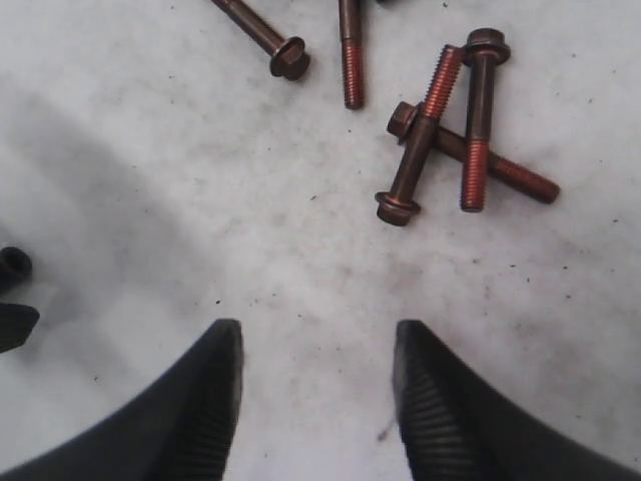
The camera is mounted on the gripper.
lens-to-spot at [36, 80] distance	258 mm
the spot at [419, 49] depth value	216 mm
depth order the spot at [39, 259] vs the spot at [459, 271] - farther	The spot at [39, 259]
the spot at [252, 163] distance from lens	232 mm
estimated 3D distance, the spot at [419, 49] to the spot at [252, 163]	91 mm
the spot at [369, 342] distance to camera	220 mm
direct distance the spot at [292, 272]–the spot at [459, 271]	75 mm
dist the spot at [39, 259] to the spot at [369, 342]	176 mm
